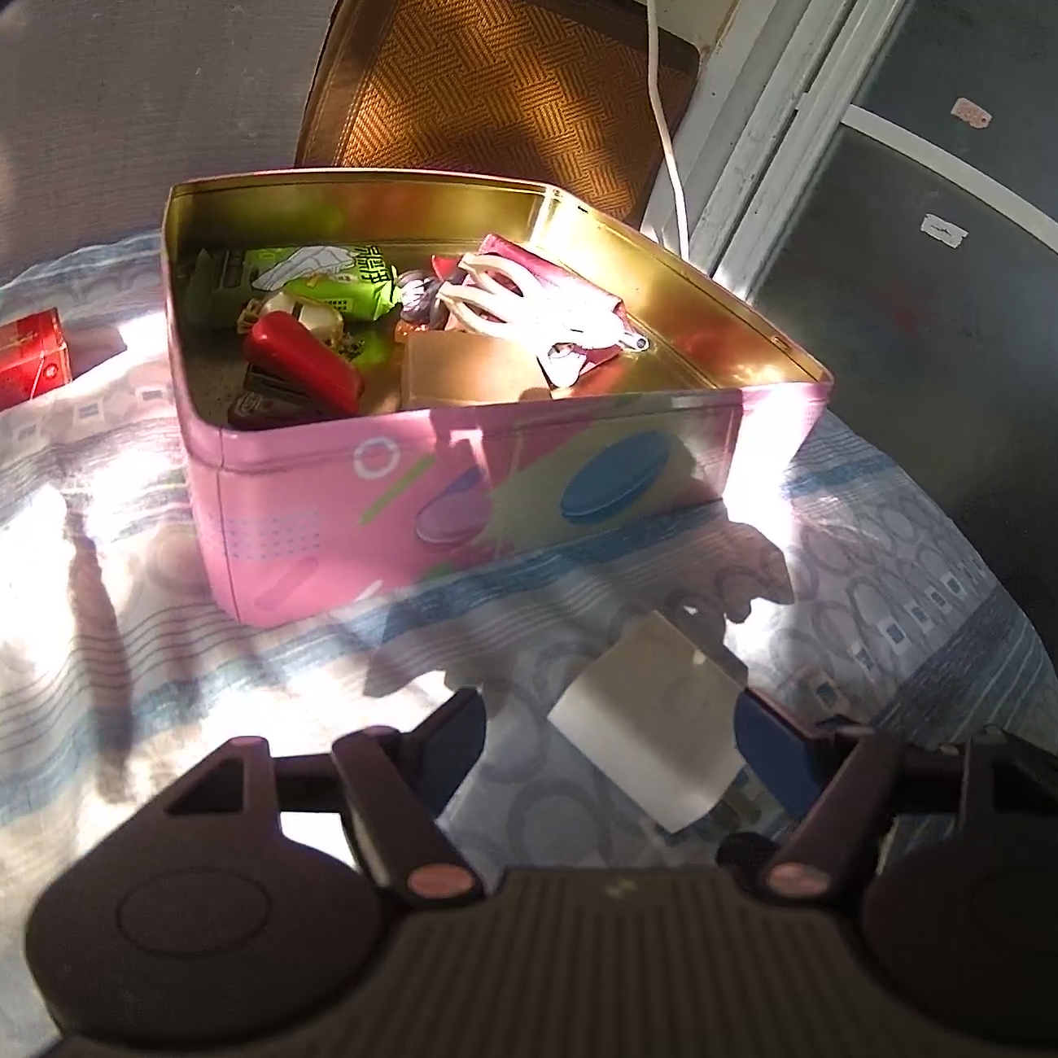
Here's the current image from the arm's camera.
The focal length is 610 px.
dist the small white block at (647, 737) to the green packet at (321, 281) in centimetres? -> 28.9 cm
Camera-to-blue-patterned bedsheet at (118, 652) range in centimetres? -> 13.3 cm
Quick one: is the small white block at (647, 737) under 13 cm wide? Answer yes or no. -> yes
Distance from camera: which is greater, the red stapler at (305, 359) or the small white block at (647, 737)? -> the red stapler
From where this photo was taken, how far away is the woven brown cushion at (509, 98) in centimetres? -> 36.4 cm
